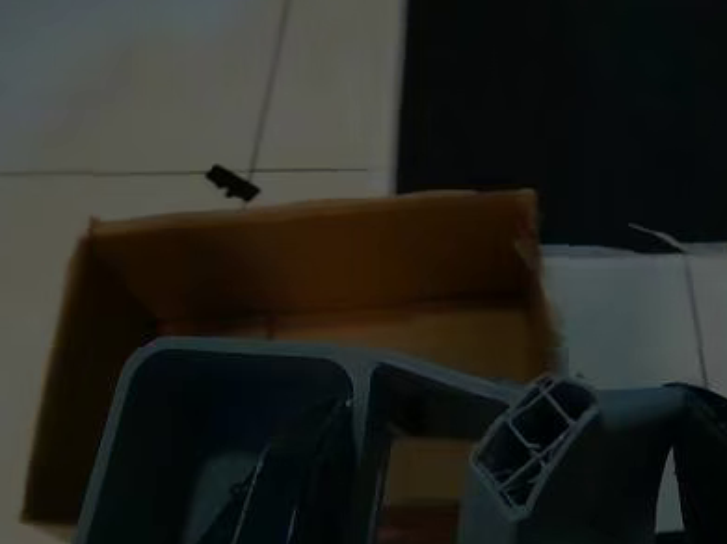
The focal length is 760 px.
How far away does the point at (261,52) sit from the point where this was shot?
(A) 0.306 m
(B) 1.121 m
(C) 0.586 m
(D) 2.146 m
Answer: (B) 1.121 m
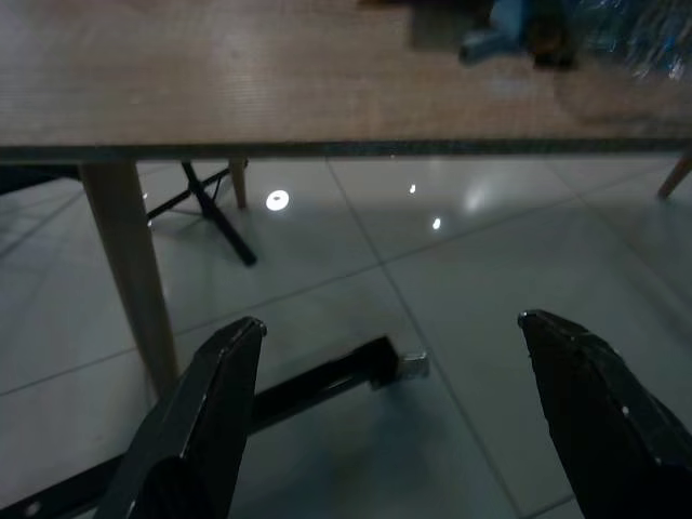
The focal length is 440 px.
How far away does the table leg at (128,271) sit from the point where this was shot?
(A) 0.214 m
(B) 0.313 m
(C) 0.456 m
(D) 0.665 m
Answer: (C) 0.456 m
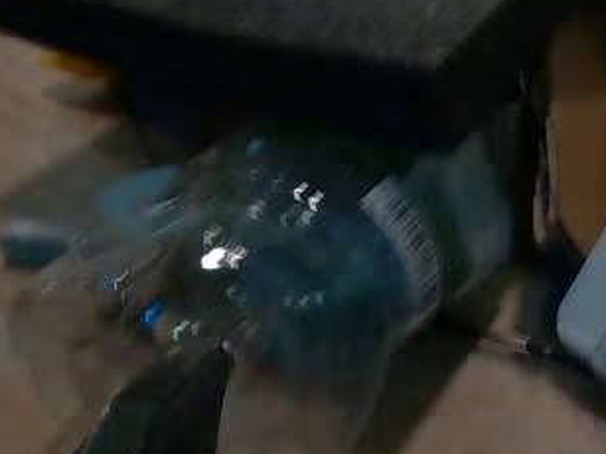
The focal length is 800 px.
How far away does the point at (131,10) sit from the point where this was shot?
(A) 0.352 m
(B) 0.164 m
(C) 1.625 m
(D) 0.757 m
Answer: (B) 0.164 m
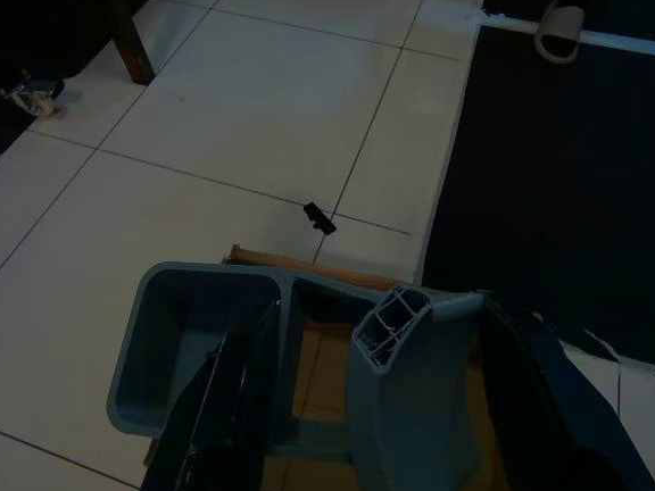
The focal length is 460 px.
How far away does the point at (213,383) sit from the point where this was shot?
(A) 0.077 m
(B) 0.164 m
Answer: (A) 0.077 m
